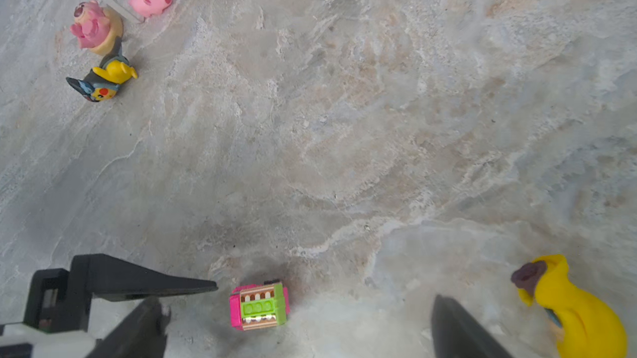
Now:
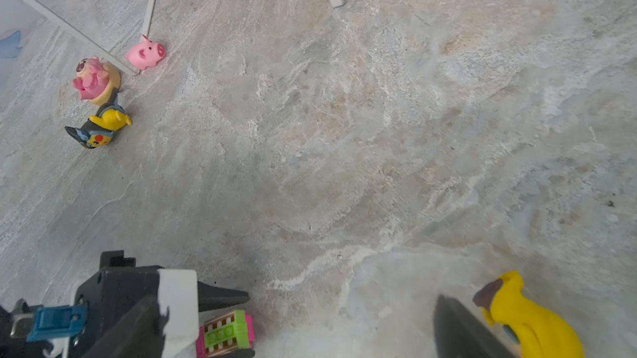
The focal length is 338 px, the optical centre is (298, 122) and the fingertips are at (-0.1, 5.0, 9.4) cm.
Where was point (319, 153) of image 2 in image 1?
[345, 119]
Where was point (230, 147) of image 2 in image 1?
[248, 107]
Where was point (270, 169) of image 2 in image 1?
[291, 133]
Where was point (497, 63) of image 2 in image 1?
[548, 30]
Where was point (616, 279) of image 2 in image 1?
out of view
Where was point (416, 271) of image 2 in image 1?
[448, 246]
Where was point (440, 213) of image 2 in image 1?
[477, 188]
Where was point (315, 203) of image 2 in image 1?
[341, 171]
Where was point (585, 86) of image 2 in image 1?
out of view
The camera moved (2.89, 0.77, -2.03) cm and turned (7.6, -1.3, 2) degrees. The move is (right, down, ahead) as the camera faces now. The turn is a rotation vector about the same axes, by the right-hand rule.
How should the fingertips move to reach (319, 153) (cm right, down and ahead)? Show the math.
In image 1: (345, 119)
Lens distortion: small
With the camera's turn undone = (345, 119) rotated by (-7.6, 1.3, -2) degrees = (354, 162)
Disparity in x = 354 − 319 = 35 px
Pixels from centre = 354 − 298 = 56 px
Depth = (focal length × move right − pixels from centre × move ahead) / disparity = (338 × 2.89 − 56 × (-2.03)) / 35 = (976.82 − (-113.68)) / 35 = 1090.5 / 35 = 31.2 cm
Right of the camera ≈ 1.9 cm
Down from the camera ≈ 2.7 cm
Offset = (right, down, depth) − fingertips = (1.9, 2.7, 31.2) − (-0.1, 5.0, 9.4) = (2.0, -2.3, 21.8) cm
Between the fingers? no
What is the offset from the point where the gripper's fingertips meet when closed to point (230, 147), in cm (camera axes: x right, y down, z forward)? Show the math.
In image 1: (248, 107)
Lens distortion: small
With the camera's turn undone = (248, 107) rotated by (-7.6, 1.3, -2) degrees = (256, 154)
Disparity in x = 256 − 230 = 26 px
Pixels from centre = 256 − 298 = -42 px
Depth = (focal length × move right − pixels from centre × move ahead) / disparity = (338 × 2.89 − (-42) × (-2.03)) / 26 = (976.82 − 85.26) / 26 = 891.56 / 26 = 34.3 cm
Right of the camera = (x − centre x) × depth / focal length = (230 − 298) × 34.3 / 338 = -6.9 cm
Down from the camera = (y − centre y) × depth / focal length = (147 − 122) × 34.3 / 338 = 2.5 cm
Offset = (right, down, depth) − fingertips = (-6.9, 2.5, 34.3) − (-0.1, 5.0, 9.4) = (-6.8, -2.5, 24.9) cm
Between the fingers? no
